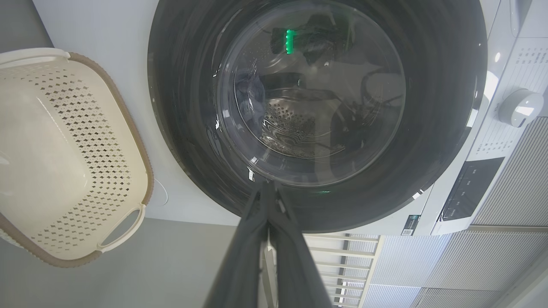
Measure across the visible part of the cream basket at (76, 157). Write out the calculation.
Actual size ≈ 30.4 cm
Opposite edges: (76, 54), (76, 265)
Size in the image = 265 - 54 = 211 px
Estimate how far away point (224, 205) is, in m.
0.402
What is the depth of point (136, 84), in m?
0.355
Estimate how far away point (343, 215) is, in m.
0.367
